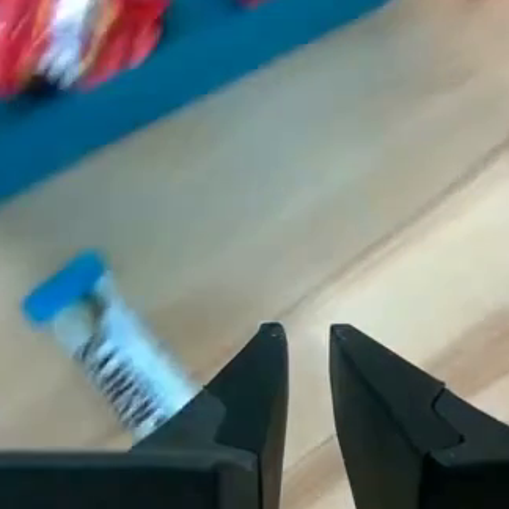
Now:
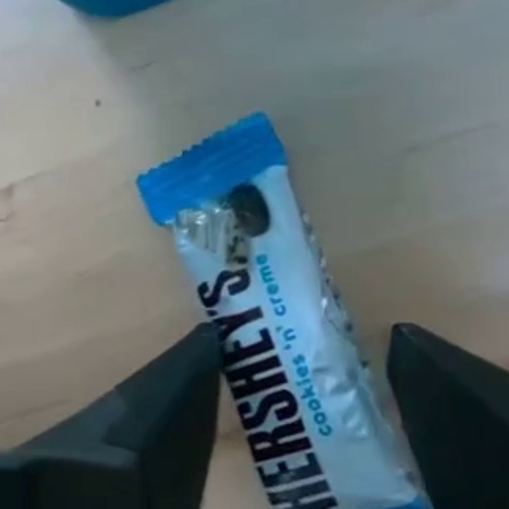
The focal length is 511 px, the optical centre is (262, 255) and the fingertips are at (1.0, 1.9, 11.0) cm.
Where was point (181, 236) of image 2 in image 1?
[59, 326]
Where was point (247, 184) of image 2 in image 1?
[88, 291]
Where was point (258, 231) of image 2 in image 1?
[101, 311]
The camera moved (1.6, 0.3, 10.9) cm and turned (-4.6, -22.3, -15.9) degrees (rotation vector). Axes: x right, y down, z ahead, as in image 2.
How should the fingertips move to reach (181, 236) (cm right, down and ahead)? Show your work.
In image 1: (59, 326)
Lens distortion: small
With the camera's turn undone = (59, 326) rotated by (4.6, 22.3, 15.9) degrees = (261, 254)
Disparity in x = 261 − 181 = 80 px
Pixels from centre = 261 − 262 = -1 px
Depth = (focal length × move right − pixels from centre × move ahead) / disparity = (511 × 1.6 − (-1) × 10.9) / 80 = (817.6 − (-10.9)) / 80 = 828.5 / 80 = 10.4 cm
Right of the camera = (x − centre x) × depth / focal length = (181 − 262) × 10.4 / 511 = -1.6 cm
Down from the camera = (y − centre y) × depth / focal length = (236 − 255) × 10.4 / 511 = -0.4 cm
From the fingertips = (right, down, depth) − fingertips = (-1.6, -0.4, 10.4) − (1.0, 1.9, 11.0) = (-2.6, -2.3, -0.6) cm
Between the fingers? no
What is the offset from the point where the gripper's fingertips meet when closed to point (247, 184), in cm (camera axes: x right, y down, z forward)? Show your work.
In image 1: (88, 291)
Lens distortion: small
With the camera's turn undone = (88, 291) rotated by (4.6, 22.3, 15.9) degrees = (293, 229)
Disparity in x = 293 − 247 = 46 px
Pixels from centre = 293 − 262 = 31 px
Depth = (focal length × move right − pixels from centre × move ahead) / disparity = (511 × 1.6 − 31 × 10.9) / 46 = (817.6 − 337.9) / 46 = 479.7 / 46 = 10.4 cm
Right of the camera = (x − centre x) × depth / focal length = (247 − 262) × 10.4 / 511 = -0.3 cm
Down from the camera = (y − centre y) × depth / focal length = (184 − 255) × 10.4 / 511 = -1.4 cm
From the fingertips = (right, down, depth) − fingertips = (-0.3, -1.4, 10.4) − (1.0, 1.9, 11.0) = (-1.3, -3.3, -0.6) cm
Between the fingers? no
